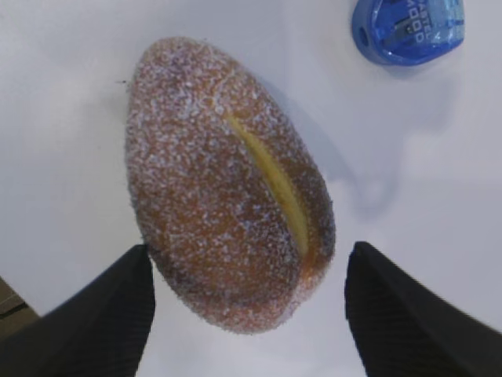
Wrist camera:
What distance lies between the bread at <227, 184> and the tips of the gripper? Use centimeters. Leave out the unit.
2.5
